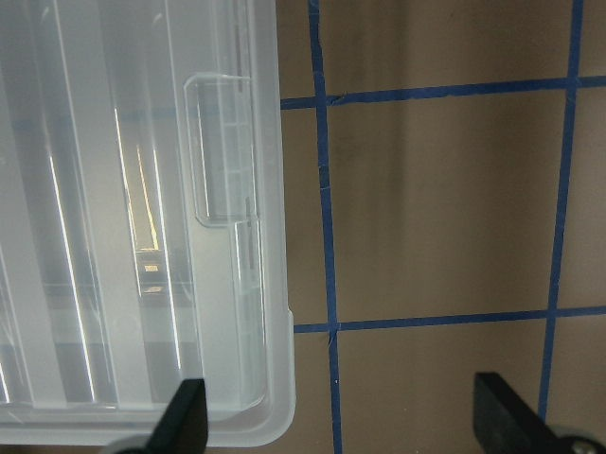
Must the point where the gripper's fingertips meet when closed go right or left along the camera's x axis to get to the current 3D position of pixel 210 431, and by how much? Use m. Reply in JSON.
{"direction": "left", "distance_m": 0.081}

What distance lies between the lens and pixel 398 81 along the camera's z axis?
415 millimetres

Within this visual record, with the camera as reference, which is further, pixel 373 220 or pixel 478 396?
pixel 373 220

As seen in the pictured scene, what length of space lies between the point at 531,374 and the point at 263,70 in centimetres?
45.4

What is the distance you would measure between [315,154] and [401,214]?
0.351 ft

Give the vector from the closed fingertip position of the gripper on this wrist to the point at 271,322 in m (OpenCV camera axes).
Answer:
(-0.035, 0.007, 0.137)

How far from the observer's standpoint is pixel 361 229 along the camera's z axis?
1.490 feet

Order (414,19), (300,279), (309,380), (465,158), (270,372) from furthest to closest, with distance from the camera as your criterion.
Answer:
(309,380) > (300,279) > (465,158) > (414,19) > (270,372)

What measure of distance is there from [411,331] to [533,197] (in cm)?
18.9

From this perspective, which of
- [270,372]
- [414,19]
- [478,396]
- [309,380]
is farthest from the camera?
[309,380]

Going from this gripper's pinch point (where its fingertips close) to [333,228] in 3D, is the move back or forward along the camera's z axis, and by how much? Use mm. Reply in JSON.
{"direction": "forward", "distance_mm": 294}

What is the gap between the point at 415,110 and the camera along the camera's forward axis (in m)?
0.422

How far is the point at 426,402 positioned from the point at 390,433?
0.059m

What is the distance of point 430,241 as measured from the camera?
18.00 inches

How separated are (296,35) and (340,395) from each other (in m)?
0.389

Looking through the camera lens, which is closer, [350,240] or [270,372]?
[270,372]

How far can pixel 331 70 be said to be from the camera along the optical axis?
412mm

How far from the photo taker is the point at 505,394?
12.7 centimetres

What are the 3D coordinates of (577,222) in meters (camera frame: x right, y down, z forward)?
(0.279, -0.004, 0.451)

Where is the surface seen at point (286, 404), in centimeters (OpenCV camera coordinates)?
(-1.3, 12.6, 31.4)

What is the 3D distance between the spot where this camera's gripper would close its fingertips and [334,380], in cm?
36.3

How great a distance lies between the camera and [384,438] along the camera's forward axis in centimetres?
52.5

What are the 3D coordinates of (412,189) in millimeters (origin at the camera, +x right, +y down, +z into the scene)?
(108, -38, 442)

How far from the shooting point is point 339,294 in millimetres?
474

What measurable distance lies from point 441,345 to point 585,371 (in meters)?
0.170

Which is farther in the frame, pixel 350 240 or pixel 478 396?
pixel 350 240

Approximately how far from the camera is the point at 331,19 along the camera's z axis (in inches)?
15.76
